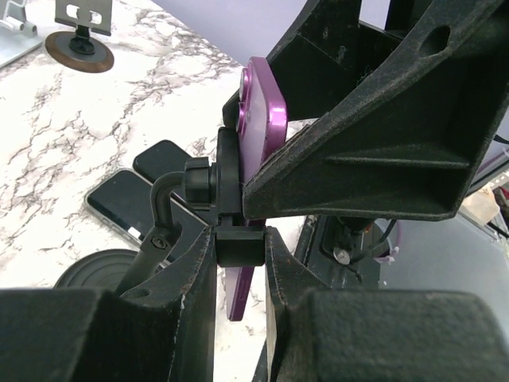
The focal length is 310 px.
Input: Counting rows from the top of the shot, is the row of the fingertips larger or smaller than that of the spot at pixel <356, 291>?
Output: smaller
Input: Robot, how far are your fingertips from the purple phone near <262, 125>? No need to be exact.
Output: about 6 centimeters
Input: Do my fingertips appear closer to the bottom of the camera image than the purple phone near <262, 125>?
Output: yes
